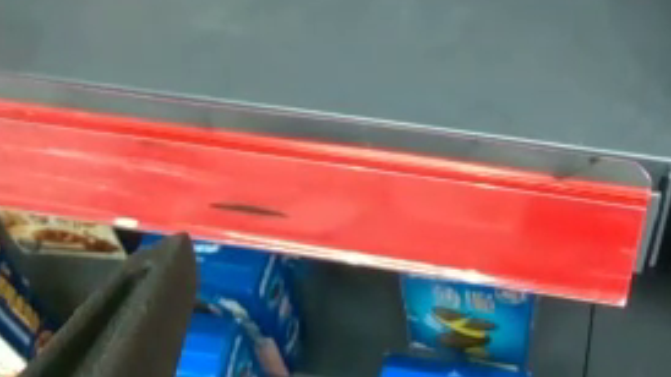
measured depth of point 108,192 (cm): 31
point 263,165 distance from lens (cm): 28
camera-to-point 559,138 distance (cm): 25
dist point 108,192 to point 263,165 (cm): 7
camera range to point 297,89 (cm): 28
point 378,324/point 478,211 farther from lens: point 378,324
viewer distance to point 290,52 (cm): 30
